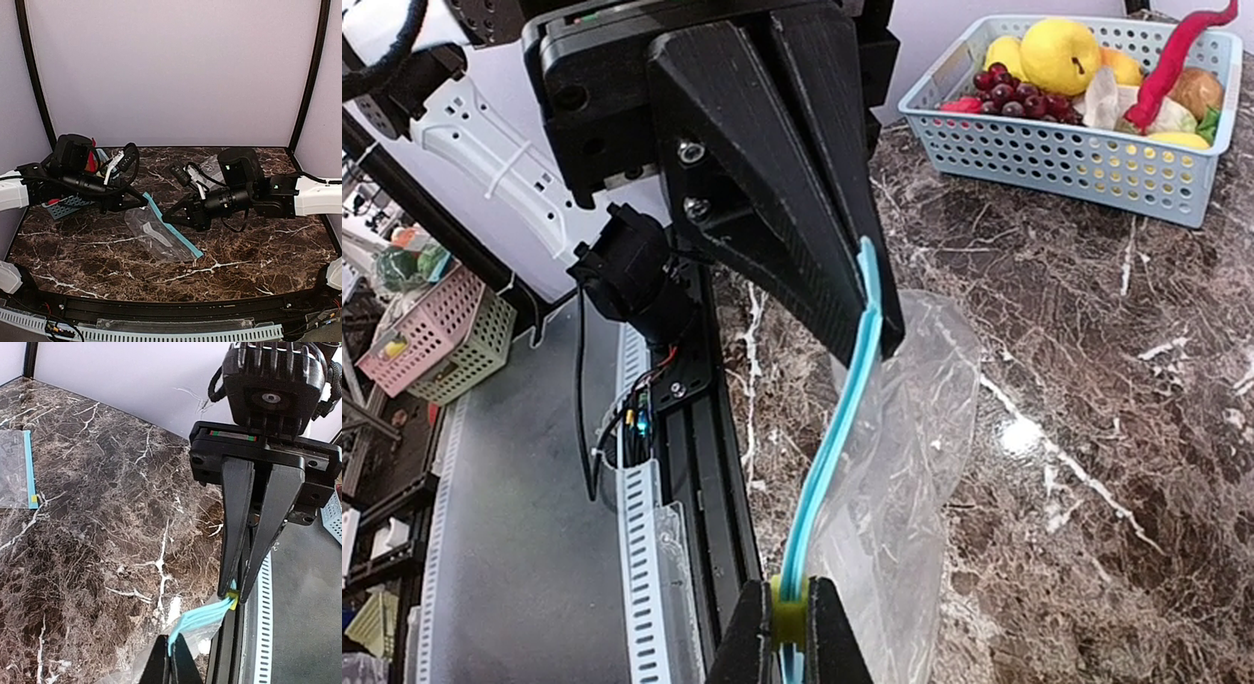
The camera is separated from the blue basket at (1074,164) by 35.9 cm.
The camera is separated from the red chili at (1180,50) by 31.6 cm.
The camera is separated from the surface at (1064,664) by 22.0 cm.
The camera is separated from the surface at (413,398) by 269.4 cm.
